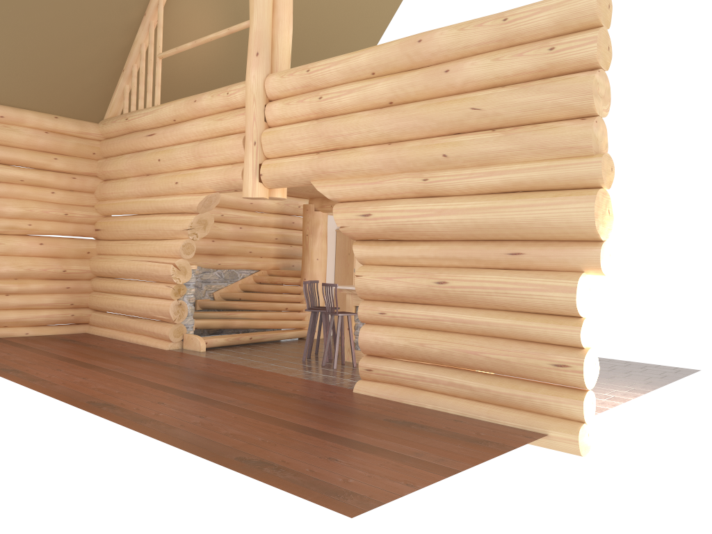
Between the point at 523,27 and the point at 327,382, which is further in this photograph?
the point at 327,382

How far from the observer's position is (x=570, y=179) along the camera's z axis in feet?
20.3

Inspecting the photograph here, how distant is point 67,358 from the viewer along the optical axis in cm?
964

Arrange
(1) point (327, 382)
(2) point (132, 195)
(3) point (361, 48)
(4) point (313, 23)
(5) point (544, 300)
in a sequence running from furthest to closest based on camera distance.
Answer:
(3) point (361, 48) → (4) point (313, 23) → (2) point (132, 195) → (1) point (327, 382) → (5) point (544, 300)

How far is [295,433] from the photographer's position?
586cm

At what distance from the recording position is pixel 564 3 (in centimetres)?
626

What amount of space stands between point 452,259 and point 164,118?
6.76 m

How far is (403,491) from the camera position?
4.44 meters

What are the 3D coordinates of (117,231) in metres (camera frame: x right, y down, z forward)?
(-4.77, -0.70, 12.35)

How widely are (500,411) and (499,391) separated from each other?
211 millimetres

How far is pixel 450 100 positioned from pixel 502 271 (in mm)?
2089

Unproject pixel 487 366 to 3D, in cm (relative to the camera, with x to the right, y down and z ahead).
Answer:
(143, 108, 669)

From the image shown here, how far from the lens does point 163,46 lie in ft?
41.4

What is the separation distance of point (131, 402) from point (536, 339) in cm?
445

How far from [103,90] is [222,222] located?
353 cm

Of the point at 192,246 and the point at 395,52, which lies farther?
the point at 192,246

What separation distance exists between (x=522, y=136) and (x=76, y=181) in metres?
9.59

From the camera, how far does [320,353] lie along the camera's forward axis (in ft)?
36.6

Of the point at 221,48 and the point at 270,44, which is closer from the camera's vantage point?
the point at 270,44

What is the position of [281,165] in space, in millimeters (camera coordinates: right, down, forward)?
(-1095, -1492, 9031)

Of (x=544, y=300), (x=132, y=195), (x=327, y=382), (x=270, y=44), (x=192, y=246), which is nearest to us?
(x=544, y=300)

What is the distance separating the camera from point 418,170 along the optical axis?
294 inches

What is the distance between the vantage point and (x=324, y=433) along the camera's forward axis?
5.89 meters
